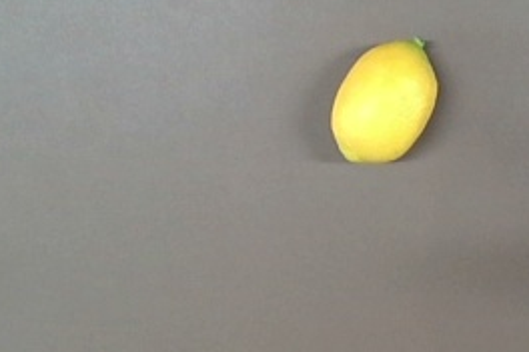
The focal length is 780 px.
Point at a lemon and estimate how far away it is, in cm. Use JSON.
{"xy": [383, 107], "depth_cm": 50.3}
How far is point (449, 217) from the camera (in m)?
0.570
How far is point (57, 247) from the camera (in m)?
0.570
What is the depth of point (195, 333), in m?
0.582
